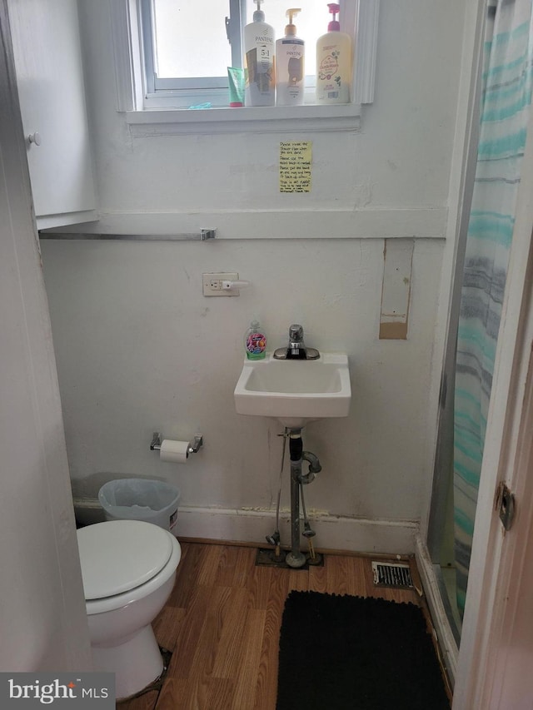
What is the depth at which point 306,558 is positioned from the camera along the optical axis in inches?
80.1

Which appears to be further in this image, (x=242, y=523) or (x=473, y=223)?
(x=242, y=523)

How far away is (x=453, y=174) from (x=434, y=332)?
538 millimetres

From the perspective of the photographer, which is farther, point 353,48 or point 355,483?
point 355,483

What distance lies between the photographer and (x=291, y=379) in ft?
6.07

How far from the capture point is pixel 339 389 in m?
1.75

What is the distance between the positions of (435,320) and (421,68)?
0.82 meters

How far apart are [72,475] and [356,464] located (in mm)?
1192

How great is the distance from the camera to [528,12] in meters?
1.06

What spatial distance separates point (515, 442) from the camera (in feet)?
2.13

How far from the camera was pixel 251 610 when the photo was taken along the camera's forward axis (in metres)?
1.80

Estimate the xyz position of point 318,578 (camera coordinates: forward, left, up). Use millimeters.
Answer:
(1942, -201, -864)

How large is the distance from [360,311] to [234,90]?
0.88 meters

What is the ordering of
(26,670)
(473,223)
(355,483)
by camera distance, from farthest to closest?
(355,483) → (473,223) → (26,670)

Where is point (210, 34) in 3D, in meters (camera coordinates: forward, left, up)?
(1.80, 0.20, 1.15)

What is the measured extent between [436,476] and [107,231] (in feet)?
4.85

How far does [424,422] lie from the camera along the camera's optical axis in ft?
6.28

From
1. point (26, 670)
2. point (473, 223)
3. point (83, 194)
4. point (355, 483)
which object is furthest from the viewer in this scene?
point (355, 483)

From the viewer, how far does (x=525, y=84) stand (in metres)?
1.06

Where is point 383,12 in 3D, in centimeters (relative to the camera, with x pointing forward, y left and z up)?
(157, -36, 107)

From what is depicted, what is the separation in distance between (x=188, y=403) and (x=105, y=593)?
81 centimetres

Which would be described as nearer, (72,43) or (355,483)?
(72,43)

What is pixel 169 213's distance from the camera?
1799 millimetres
